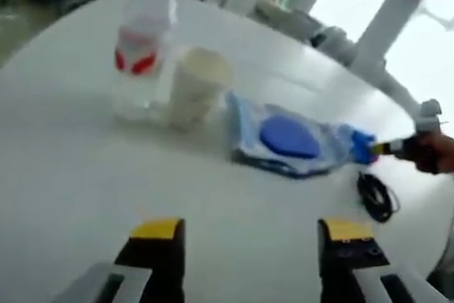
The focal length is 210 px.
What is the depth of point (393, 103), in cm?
139.0
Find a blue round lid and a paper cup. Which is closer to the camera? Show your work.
Blue round lid: pixel (284, 134), depth ≈ 30.5 cm
Paper cup: pixel (198, 91), depth ≈ 19.7 cm
Depths: 19.7 < 30.5
Closer to the camera: paper cup
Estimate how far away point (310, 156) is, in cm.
30.5
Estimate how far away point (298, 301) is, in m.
0.149
